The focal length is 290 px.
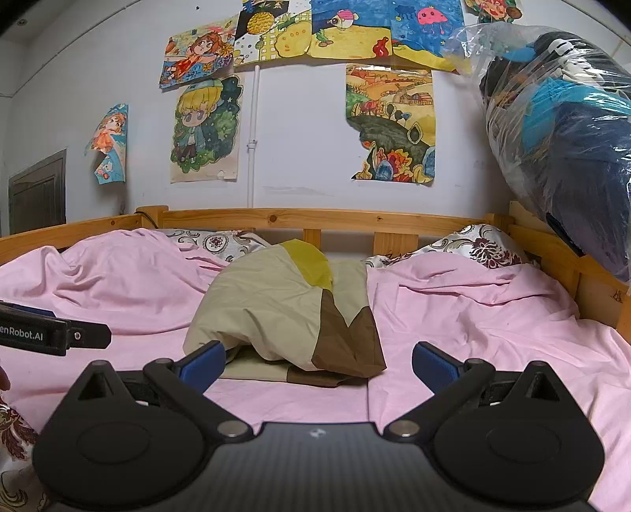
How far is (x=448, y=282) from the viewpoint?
0.510m

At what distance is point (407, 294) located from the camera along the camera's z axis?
0.540 m

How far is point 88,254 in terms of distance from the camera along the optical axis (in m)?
0.443

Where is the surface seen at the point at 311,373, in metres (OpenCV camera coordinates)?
(-0.011, 0.127, 0.364)

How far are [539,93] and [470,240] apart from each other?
35.6 cm

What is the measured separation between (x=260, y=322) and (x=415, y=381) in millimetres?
212

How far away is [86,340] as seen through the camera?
5.96 inches

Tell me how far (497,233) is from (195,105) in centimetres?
96.4

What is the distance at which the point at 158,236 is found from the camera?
2.038 feet

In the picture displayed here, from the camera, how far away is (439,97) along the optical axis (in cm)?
68.7

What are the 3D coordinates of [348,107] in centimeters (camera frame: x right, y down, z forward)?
(8.2, -47.9, 74.1)

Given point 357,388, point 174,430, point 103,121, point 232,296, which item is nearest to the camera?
point 174,430

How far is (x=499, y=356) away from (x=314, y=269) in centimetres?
34.5

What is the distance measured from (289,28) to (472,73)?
0.566 m

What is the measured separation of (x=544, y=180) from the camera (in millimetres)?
357

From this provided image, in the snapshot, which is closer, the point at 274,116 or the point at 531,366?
the point at 531,366

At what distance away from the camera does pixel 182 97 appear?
79.3 cm

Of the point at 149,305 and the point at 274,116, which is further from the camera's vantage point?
the point at 274,116

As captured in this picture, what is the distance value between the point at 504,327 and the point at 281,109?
79.7cm

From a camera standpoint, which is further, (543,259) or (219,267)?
(219,267)

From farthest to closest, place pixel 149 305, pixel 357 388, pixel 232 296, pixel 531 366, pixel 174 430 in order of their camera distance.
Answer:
1. pixel 149 305
2. pixel 232 296
3. pixel 357 388
4. pixel 531 366
5. pixel 174 430

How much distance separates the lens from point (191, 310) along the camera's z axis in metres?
0.533

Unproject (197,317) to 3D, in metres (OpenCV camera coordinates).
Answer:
(-0.164, 0.057, 0.367)
